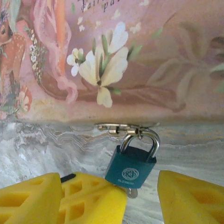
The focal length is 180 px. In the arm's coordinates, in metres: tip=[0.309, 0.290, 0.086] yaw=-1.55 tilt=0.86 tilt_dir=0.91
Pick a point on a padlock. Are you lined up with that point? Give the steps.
Padlock: pixel (130, 167)
Spot straight below the gripper: (130, 173)
Gap right in the picture ≈ 0.001 m
Gap up in the picture ≈ 0.004 m
Picture right, in the arm's axes = (cos(yaw), sin(yaw)) = (cos(-1.55), sin(-1.55)) = (0.021, -1.000)
Picture up, in the arm's axes = (-sin(yaw), cos(yaw)) = (1.000, 0.021)
Move = gap right * picture right + gap up * picture up = 0.001 * (0.021, -1.000) + 0.004 * (1.000, 0.021) = (0.004, -0.001) m
New position = tip + move = (0.309, 0.290) + (0.004, -0.001) = (0.313, 0.289) m
Length of the move = sqrt(0.004^2 + (-0.001)^2) = 0.004 m
Lined up (within 0.02 m)? 0.004 < 0.02, so yes
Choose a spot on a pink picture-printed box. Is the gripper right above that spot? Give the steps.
Pink picture-printed box: pixel (144, 60)
Spot straight below the gripper: (130, 173)
Gap right in the picture ≈ 0.031 m
Gap up in the picture ≈ 0.051 m
Picture right, in the arm's axes = (cos(yaw), sin(yaw)) = (cos(-1.55), sin(-1.55)) = (0.021, -1.000)
Picture up, in the arm's axes = (-sin(yaw), cos(yaw)) = (1.000, 0.021)
Move = gap right * picture right + gap up * picture up = 0.031 * (0.021, -1.000) + 0.051 * (1.000, 0.021) = (0.052, -0.030) m
New position = tip + move = (0.309, 0.290) + (0.052, -0.030) = (0.361, 0.260) m
Length of the move = sqrt(0.052^2 + (-0.030)^2) = 0.060 m
Lined up (within 0.02 m)? 0.060 >= 0.02, so no
